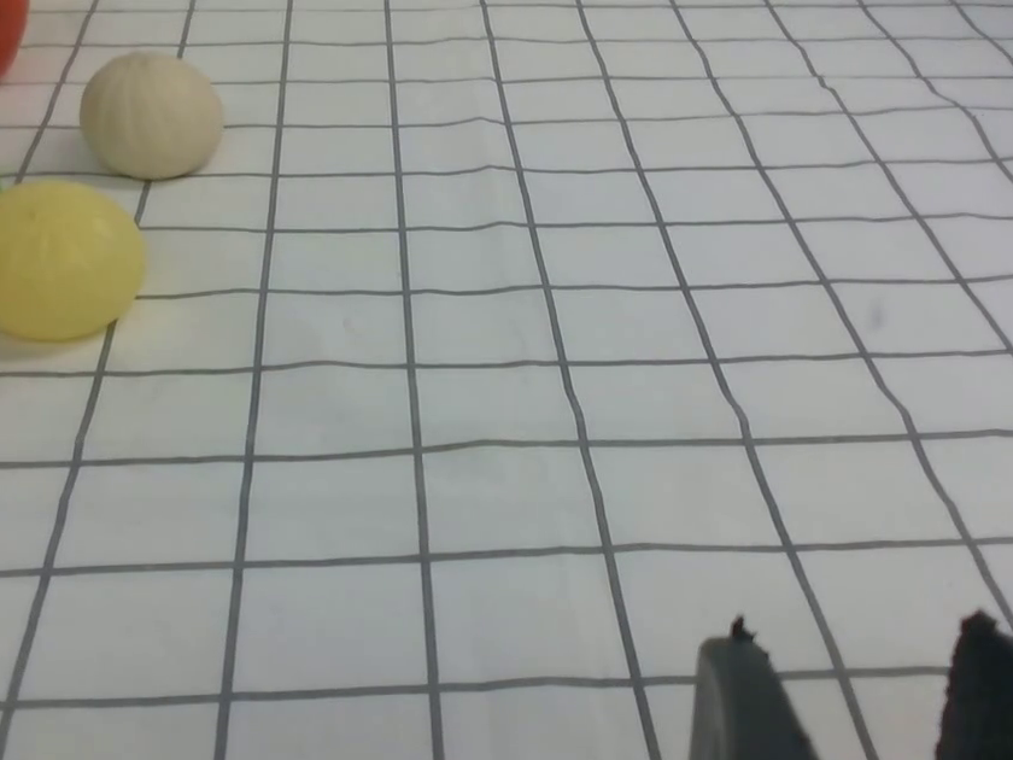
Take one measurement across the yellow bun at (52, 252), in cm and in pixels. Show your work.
Physical size: about 4.9 cm
Endpoints: (52, 181), (52, 340)
Size in pixels = 340 - 181 = 159 px
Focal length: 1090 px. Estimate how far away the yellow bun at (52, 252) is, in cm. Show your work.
Depth = focal length * physical size / size in pixels = 1090 * 4.9 / 159 = 33.6 cm
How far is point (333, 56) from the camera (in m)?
0.501
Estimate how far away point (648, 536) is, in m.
0.288
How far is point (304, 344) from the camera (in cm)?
34.5
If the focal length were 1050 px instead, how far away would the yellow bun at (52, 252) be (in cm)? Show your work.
Depth = focal length * physical size / size in pixels = 1050 * 4.9 / 159 = 32.4 cm
